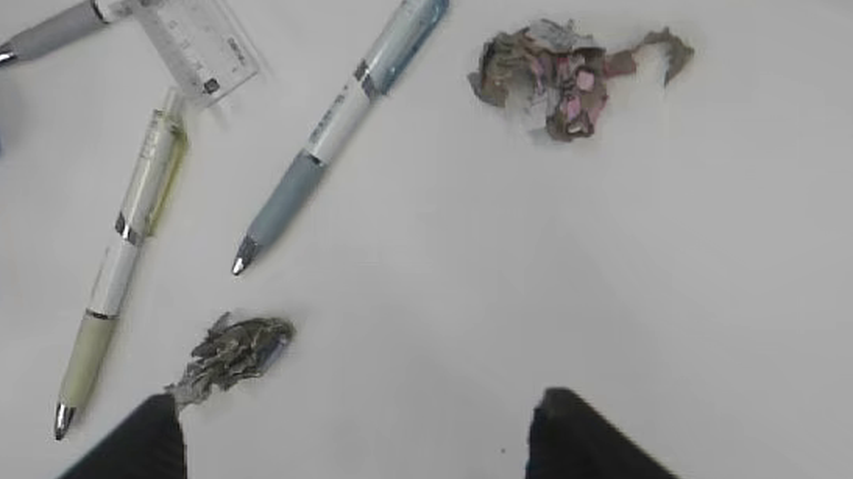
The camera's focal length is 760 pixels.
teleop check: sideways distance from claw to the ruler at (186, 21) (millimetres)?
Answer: 62 left
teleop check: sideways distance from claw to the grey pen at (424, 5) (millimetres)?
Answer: 31 right
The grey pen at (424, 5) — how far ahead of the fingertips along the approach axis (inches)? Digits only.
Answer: 7.8
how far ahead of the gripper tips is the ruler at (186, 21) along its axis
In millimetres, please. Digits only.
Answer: 218
